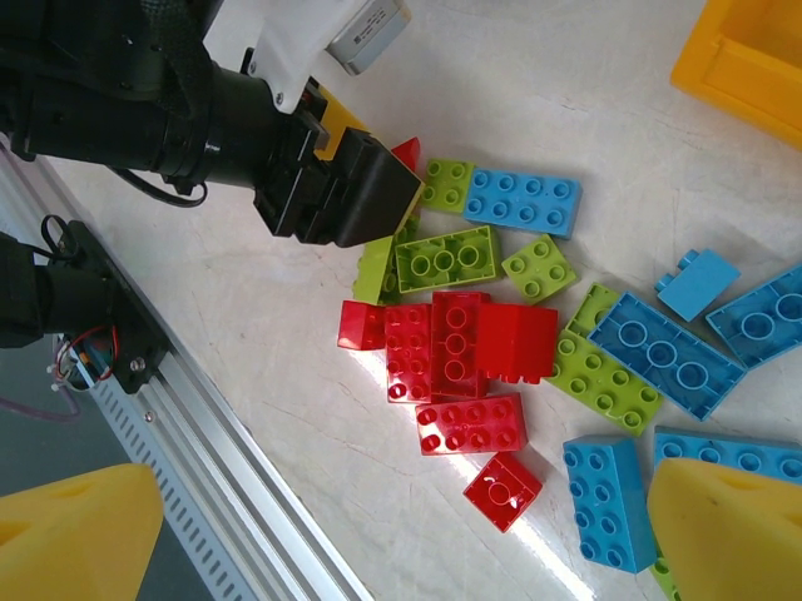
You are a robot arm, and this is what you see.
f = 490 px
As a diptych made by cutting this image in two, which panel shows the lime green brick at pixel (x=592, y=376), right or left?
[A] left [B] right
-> [B] right
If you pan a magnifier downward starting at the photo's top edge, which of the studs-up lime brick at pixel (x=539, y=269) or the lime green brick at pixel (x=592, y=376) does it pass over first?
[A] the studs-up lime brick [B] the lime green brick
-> [A] the studs-up lime brick
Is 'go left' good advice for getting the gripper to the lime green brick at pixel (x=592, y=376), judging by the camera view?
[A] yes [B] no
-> [B] no
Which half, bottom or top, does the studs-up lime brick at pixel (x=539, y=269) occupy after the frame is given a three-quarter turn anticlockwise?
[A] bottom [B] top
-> [A] bottom
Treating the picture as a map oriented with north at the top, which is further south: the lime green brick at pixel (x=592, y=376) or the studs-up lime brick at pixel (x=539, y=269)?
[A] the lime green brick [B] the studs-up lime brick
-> [A] the lime green brick
